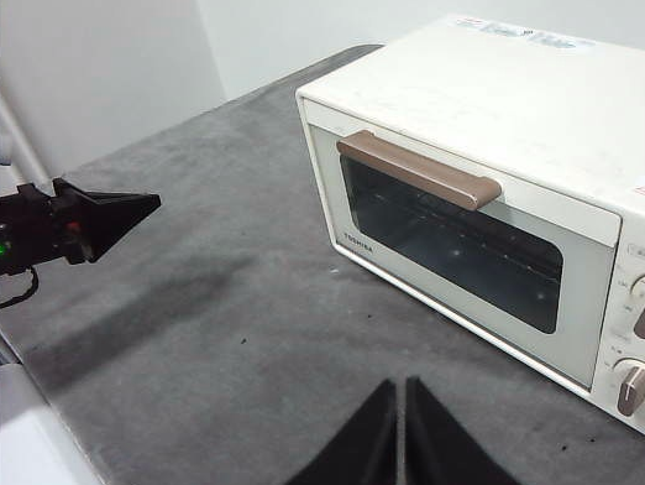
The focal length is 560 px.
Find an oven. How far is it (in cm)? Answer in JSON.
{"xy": [536, 204], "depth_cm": 35.0}
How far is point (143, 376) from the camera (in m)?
0.52
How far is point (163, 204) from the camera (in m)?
0.73
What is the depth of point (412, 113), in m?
0.42
